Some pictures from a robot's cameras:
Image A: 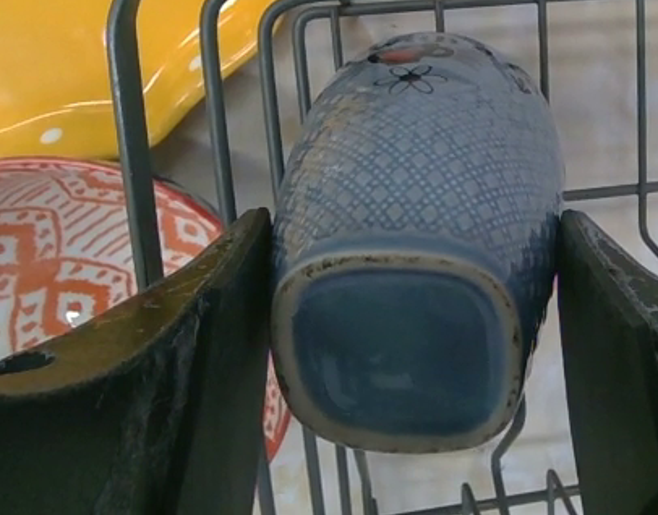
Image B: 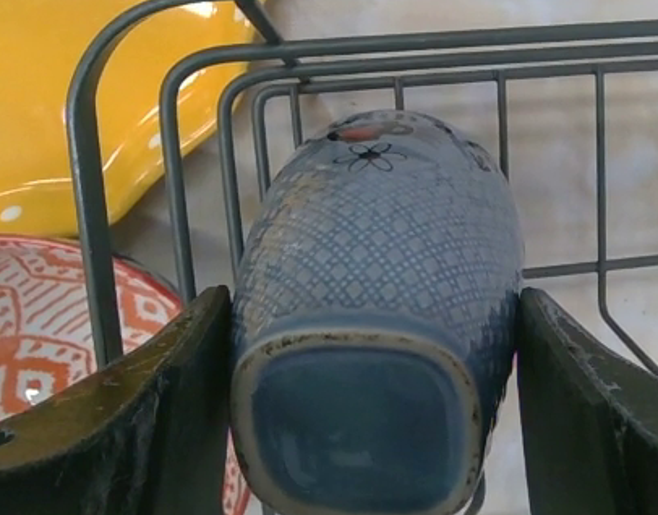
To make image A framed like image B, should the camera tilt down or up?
up

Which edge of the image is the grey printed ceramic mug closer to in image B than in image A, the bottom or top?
bottom

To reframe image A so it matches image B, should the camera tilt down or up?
up

